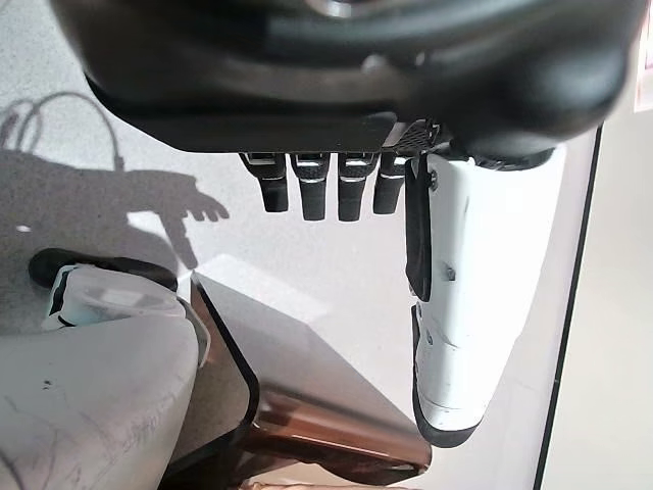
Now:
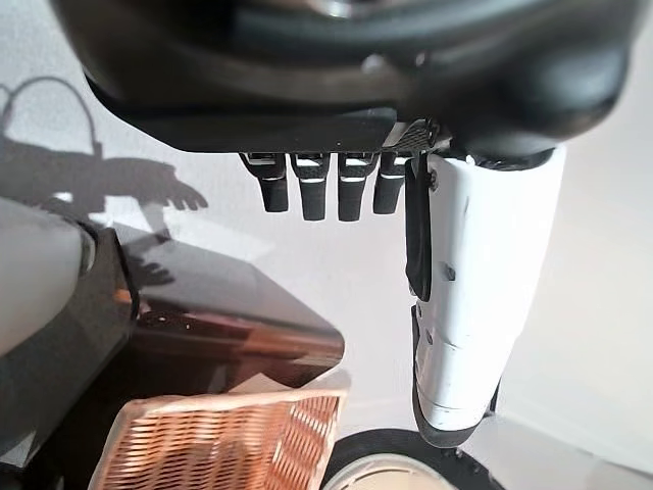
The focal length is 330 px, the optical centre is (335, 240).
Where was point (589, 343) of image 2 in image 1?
out of view
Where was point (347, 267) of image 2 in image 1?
[397, 340]
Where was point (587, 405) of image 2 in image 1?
out of view
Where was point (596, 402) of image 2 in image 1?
out of view
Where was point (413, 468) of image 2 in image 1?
out of view
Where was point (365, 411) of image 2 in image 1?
out of view
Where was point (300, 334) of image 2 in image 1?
[391, 434]
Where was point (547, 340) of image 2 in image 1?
[600, 446]
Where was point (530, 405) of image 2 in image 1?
out of view
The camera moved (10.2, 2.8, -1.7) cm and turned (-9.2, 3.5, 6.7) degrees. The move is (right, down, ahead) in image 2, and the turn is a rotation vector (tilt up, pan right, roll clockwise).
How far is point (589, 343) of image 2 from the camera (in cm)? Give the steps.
Same point in image 1: out of view, so can't triangulate
Depth by eye ≈ 153.4 cm
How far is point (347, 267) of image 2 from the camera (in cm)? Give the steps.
Same point in image 1: (397, 340)
Lens distortion: small
Corrected for the turn = (397, 340) rotated by (9.2, -3.5, -6.7) degrees = (382, 277)
Parallax in x = 382 − 347 = 35 px
Pixels from centre = 382 − 335 = 47 px
Depth = (focal length × move right − pixels from centre × move ahead) / parallax = (330 × 10.2 − 47 × (-1.7)) / 35 = (3366 − (-79.9)) / 35 = 3445.9 / 35 = 98.5 cm
